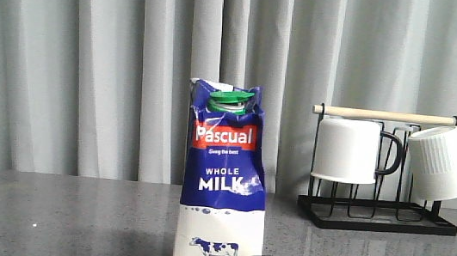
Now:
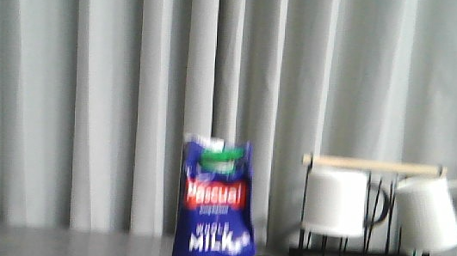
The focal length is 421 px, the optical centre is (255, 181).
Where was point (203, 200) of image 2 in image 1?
[212, 140]
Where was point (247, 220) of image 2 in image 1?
[258, 159]
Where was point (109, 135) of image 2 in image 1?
[115, 82]
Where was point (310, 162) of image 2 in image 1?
[321, 112]
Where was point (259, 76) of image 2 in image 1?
[269, 21]
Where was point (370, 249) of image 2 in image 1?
[380, 197]
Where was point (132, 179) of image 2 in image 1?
[139, 129]
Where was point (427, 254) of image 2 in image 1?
[438, 203]
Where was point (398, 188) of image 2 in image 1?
[412, 137]
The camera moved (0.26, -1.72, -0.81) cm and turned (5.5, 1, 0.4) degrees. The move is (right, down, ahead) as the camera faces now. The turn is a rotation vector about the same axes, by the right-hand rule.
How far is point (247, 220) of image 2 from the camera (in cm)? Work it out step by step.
Same point in image 1: (258, 159)
Lens distortion: small
Corrected for the turn = (258, 159) rotated by (-5.5, -1, -0.4) degrees = (251, 199)
Disparity in y = 199 - 220 = -21 px
Pixels from centre = 199 - 181 = 18 px
Depth = (focal length * move down - pixels from centre * move ahead) / disparity = (421 * (-1.72) - 18 * (-0.81)) / (-21) = (-724.12 - (-14.58)) / (-21) = -709.54 / (-21) = 33.8 cm
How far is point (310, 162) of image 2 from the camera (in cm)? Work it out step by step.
Same point in image 1: (321, 112)
Lens distortion: small
Corrected for the turn = (321, 112) rotated by (-5.5, -1, -0.4) degrees = (312, 153)
Disparity in y = 153 - 162 = -9 px, too small to triangulate
Estimated depth: about 67.3 cm
